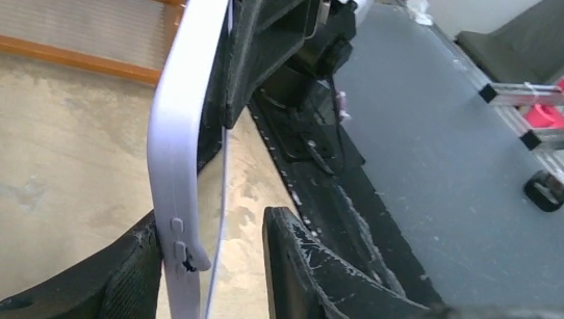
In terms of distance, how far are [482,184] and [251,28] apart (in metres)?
0.570

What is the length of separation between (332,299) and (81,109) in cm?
40.7

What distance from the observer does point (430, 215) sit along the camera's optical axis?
0.547 metres

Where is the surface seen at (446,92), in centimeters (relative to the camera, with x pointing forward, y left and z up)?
(79.2, -28.3, 11.6)

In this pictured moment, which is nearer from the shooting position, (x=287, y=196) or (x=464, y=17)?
(x=287, y=196)

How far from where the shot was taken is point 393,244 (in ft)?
1.596

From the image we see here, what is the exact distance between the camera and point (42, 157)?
370 mm

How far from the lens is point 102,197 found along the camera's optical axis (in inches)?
14.62

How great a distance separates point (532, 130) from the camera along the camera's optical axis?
2.578 feet

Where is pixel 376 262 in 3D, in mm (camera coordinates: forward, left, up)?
(463, -93, -103)

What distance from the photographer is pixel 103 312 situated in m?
0.075

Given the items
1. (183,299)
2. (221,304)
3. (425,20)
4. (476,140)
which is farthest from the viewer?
(425,20)

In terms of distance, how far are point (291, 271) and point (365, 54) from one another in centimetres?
69.9

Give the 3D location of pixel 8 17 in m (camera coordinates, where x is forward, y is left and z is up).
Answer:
(0.438, 0.286, 0.149)

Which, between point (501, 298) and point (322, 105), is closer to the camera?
point (501, 298)

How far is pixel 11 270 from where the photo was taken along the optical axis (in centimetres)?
30.3

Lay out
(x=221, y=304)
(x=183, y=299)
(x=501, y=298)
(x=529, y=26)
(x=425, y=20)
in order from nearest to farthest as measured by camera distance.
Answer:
(x=183, y=299) < (x=221, y=304) < (x=501, y=298) < (x=425, y=20) < (x=529, y=26)

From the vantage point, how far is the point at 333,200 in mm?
495

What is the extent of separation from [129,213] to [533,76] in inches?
93.62

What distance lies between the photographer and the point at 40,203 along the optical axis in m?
0.343

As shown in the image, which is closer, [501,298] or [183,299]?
[183,299]

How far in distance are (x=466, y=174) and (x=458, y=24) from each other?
228.3cm

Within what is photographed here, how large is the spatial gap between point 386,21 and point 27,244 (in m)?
0.770
